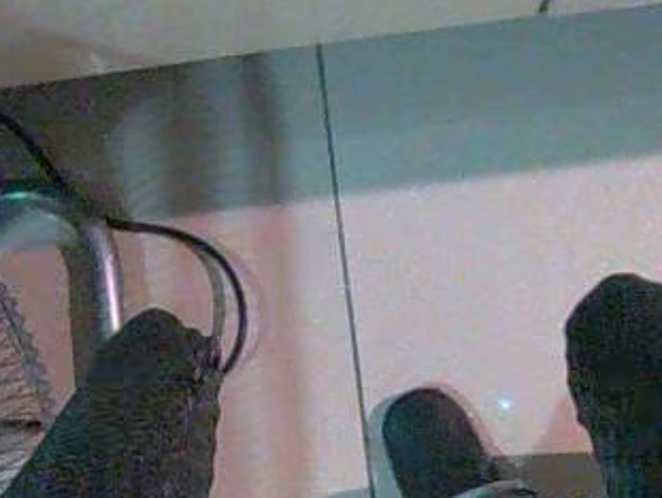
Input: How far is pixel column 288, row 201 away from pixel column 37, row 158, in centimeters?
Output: Approximately 18.4 centimeters
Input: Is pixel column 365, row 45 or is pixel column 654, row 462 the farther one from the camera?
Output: Pixel column 365, row 45
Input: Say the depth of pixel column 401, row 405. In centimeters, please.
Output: Approximately 62.1 centimeters
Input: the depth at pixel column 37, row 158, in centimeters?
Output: Approximately 62.5 centimeters
